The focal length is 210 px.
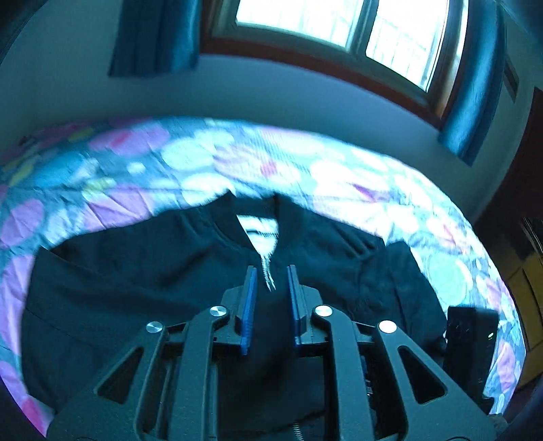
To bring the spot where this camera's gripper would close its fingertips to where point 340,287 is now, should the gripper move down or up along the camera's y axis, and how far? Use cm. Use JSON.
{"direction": "down", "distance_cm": 4.8}

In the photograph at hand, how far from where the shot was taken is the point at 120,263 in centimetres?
19.2

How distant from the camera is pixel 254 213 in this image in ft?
1.03

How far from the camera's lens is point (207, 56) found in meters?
0.50

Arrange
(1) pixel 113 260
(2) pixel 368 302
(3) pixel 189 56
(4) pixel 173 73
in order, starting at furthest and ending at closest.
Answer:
(4) pixel 173 73, (3) pixel 189 56, (2) pixel 368 302, (1) pixel 113 260

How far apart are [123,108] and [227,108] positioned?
0.40 meters

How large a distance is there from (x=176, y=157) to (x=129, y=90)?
0.47m

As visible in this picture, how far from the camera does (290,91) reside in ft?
2.03

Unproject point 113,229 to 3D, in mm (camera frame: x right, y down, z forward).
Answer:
(-209, 12, 221)

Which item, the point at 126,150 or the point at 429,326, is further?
the point at 126,150

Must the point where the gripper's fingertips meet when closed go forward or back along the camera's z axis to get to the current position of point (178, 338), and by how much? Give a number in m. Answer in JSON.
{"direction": "back", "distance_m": 0.065}

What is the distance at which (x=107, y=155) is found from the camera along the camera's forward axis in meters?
0.33

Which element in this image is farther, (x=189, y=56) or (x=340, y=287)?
(x=189, y=56)

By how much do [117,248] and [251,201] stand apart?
212 millimetres

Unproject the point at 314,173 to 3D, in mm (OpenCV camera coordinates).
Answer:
(91, -100, 427)

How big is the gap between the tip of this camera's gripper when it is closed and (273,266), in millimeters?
126

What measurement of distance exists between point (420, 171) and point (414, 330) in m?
1.05

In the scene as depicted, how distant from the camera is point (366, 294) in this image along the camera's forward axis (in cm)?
23.5

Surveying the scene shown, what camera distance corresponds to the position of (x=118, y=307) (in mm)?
158

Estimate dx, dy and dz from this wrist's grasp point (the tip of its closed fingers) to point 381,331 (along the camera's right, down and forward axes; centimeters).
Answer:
(4.2, 0.7, -6.8)

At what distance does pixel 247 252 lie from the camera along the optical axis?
26.0 centimetres

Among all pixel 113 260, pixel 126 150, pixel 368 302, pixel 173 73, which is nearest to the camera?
pixel 113 260

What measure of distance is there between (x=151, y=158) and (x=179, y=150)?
0.198ft

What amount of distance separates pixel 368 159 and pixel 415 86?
64.9cm

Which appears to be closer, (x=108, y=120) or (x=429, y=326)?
(x=429, y=326)

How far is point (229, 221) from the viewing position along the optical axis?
28.1cm

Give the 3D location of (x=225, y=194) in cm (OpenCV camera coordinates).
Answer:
(-6.8, -3.9, 30.9)
